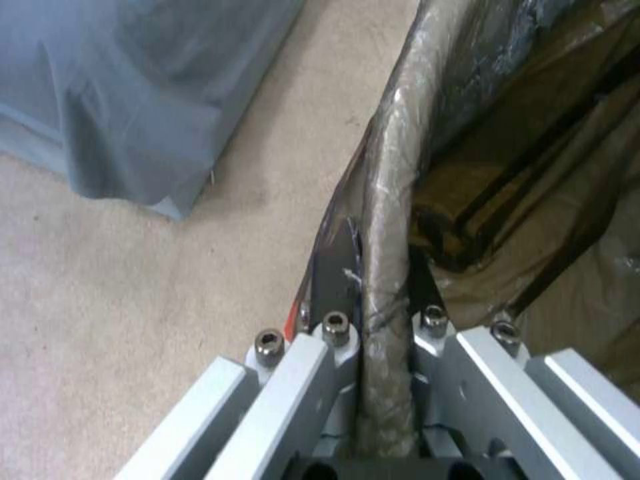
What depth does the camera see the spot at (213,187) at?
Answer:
approximately 61.7 centimeters
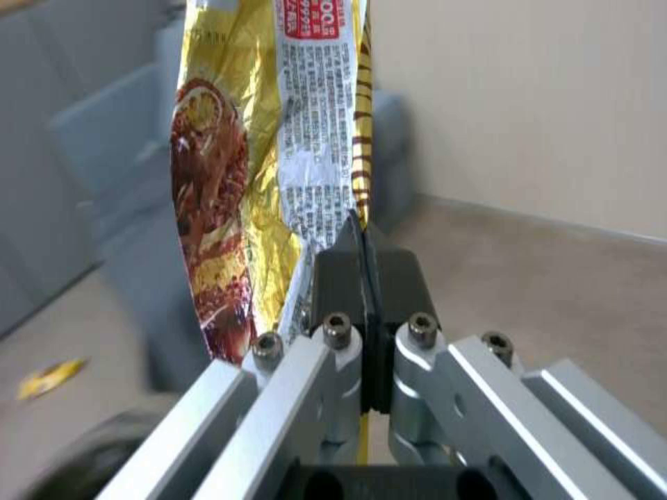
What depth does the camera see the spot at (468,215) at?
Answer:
approximately 101.5 centimeters
